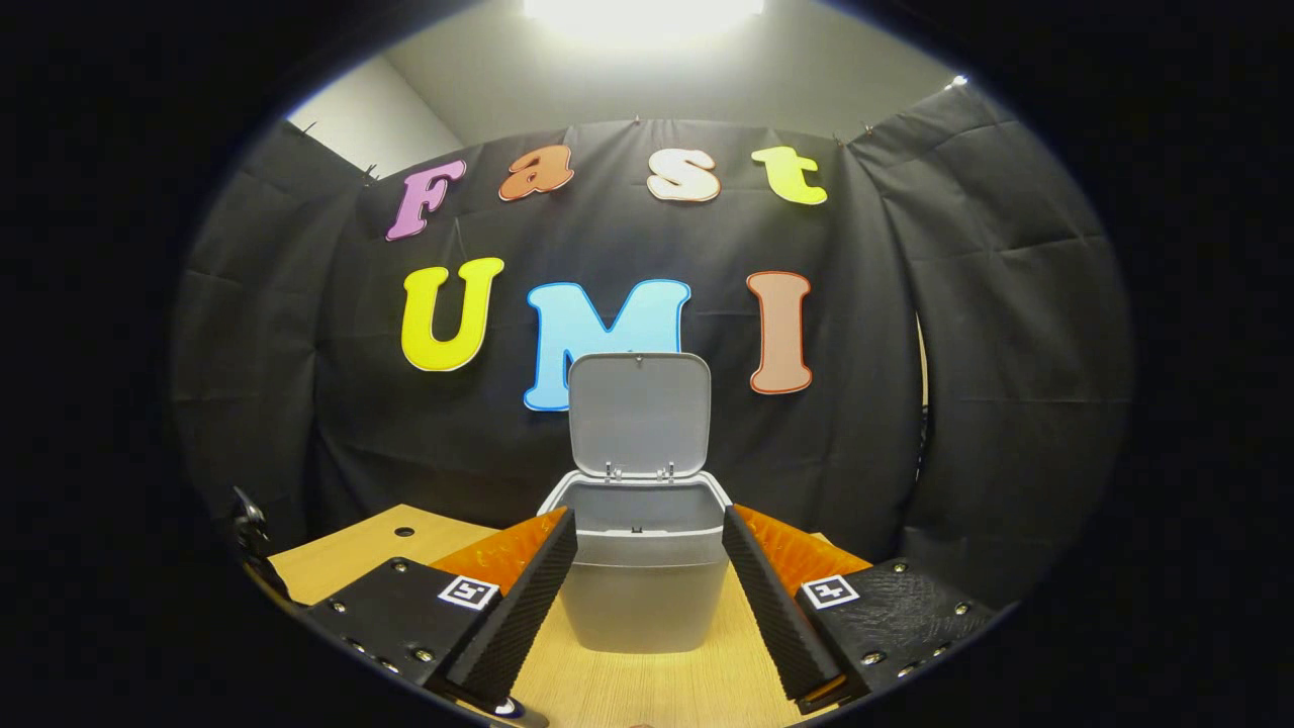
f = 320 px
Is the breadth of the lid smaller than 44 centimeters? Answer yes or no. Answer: yes
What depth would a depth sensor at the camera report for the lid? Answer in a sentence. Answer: I'd say 42 centimeters.
